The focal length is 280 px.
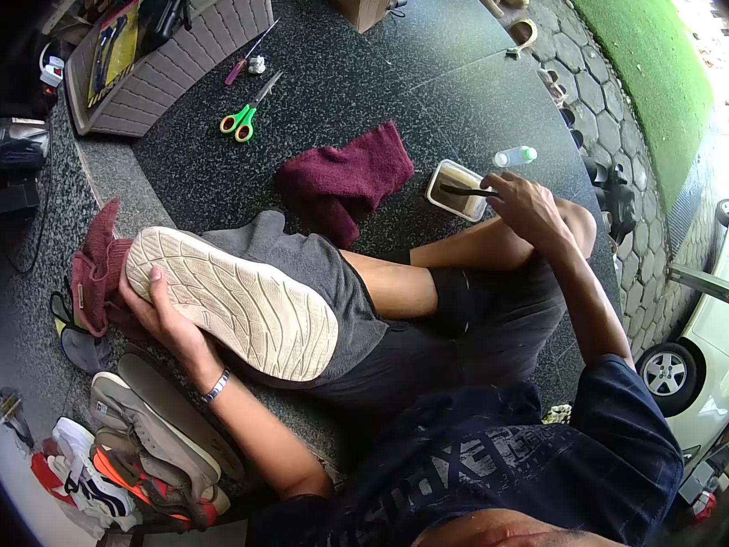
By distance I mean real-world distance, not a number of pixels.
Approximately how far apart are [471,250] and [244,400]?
388 mm

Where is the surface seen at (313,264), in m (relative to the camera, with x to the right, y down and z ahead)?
(-0.063, -0.012, 0.341)

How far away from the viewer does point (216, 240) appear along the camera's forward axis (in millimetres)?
315

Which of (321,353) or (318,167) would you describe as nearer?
(321,353)

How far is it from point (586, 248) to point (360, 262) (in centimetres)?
39.6

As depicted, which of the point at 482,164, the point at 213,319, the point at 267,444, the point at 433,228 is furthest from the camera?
the point at 482,164

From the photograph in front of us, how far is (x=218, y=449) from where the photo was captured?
0.354 m

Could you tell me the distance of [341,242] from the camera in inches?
18.54

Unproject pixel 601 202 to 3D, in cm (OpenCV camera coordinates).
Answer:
(87.5, -27.7, 74.3)

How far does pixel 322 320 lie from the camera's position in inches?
11.98

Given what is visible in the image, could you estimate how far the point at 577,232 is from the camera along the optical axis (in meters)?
0.376

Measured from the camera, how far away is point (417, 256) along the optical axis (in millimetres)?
451

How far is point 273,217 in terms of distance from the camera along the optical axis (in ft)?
1.163

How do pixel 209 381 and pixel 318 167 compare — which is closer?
pixel 209 381

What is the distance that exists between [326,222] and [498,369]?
36.1cm

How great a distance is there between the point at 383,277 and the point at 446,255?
116mm

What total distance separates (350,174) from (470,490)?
1.451 ft

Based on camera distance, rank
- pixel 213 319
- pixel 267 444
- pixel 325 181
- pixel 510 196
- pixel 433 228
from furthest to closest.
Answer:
pixel 433 228, pixel 325 181, pixel 510 196, pixel 267 444, pixel 213 319

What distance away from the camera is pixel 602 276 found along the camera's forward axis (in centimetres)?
76.2

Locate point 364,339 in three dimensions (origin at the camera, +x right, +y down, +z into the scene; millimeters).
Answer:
(0, 87, 365)

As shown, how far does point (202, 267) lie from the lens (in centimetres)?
24.9

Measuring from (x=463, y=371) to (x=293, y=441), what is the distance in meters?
0.272

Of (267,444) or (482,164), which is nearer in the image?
(267,444)
